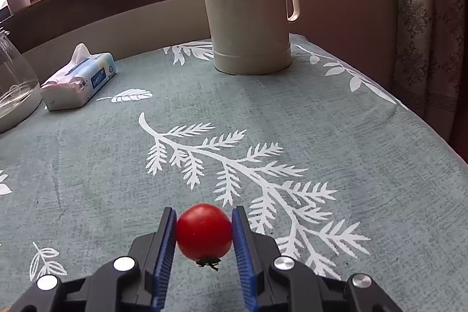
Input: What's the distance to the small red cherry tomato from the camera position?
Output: Estimated at 10.9 cm.
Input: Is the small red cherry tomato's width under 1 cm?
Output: No
